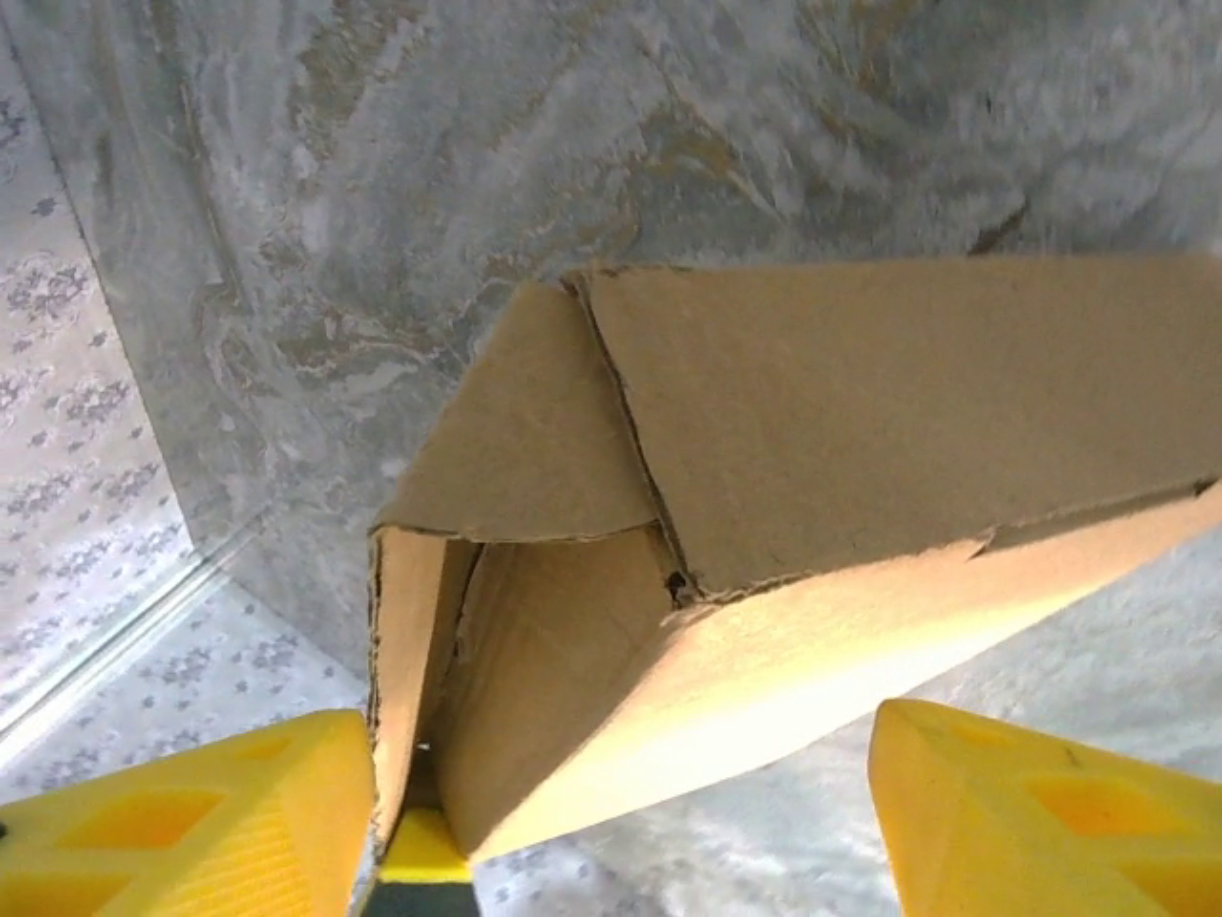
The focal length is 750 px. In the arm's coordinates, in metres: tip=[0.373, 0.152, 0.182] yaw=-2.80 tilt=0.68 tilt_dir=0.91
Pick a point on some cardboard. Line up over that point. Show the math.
Cardboard: pixel (715, 507)
Spot straight below the gripper: (675, 662)
Offset right in the image ~ -0.001 m
Offset up in the image ~ 0.023 m
Image right, in the arm's axes = (cos(yaw), sin(yaw)) = (cos(-2.80), sin(-2.80)) = (-0.942, -0.335)
Image up, in the arm's axes = (-sin(yaw), cos(yaw)) = (0.335, -0.942)
Move = offset right * image right + offset up * image up = -0.001 * (-0.942, -0.335) + 0.023 * (0.335, -0.942) = (0.009, -0.021) m
New position = tip + move = (0.373, 0.152) + (0.009, -0.021) = (0.382, 0.131) m
Length of the move = sqrt(0.009**2 + (-0.021)**2) = 0.023 m
Lined up before moving (within 0.02 m)? 0.023 >= 0.02, so no
